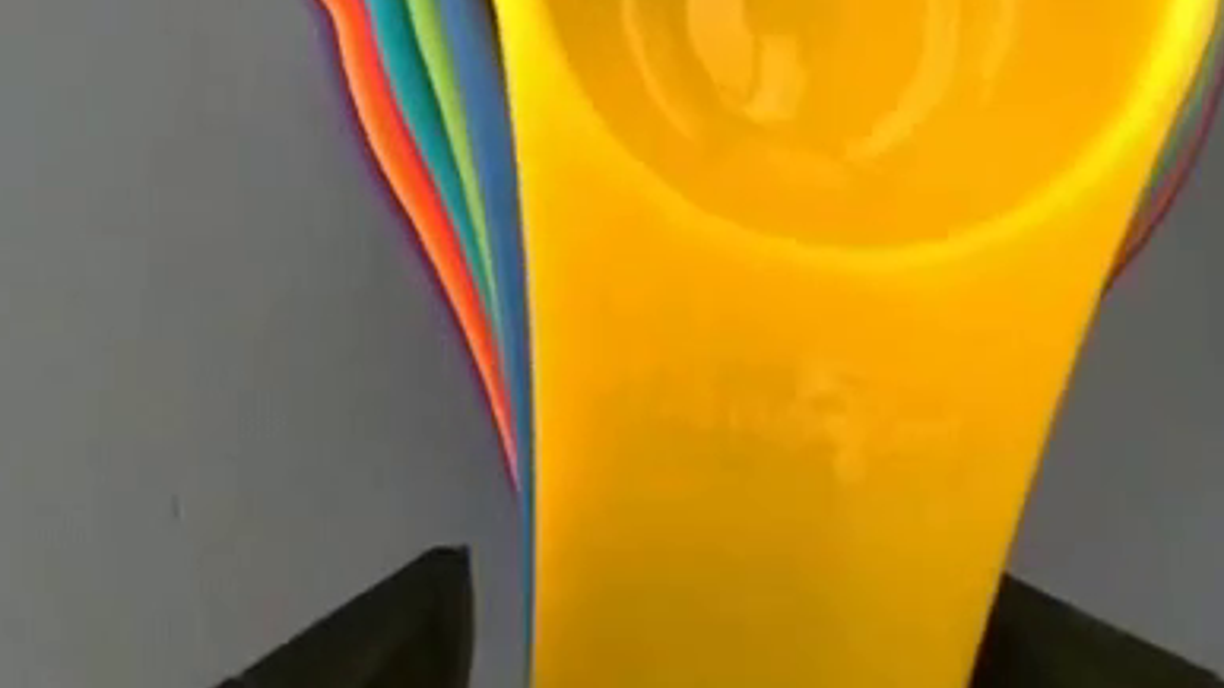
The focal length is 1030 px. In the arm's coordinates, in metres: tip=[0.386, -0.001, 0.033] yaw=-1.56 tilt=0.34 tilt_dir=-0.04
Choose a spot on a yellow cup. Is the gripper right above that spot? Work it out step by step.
Yellow cup: at (816, 248)
Where the gripper would land: (696, 590)
Gap right in the picture ≈ 0.003 m
Gap up in the picture ≈ 0.030 m
Picture right, in the arm's axes = (cos(yaw), sin(yaw)) = (cos(-1.56), sin(-1.56)) = (0.011, -1.000)
Picture up, in the arm's axes = (-sin(yaw), cos(yaw)) = (1.000, 0.011)
Move = gap right · picture right + gap up · picture up = 0.003 · (0.011, -1.000) + 0.030 · (1.000, 0.011) = (0.030, -0.003) m
New position = tip + move = (0.386, -0.001) + (0.030, -0.003) = (0.416, -0.004) m
Distance to move = √(0.030² + (-0.003)²) = 0.030 m
Lined up (within 0.02 m)? 0.030 ≥ 0.02, so no
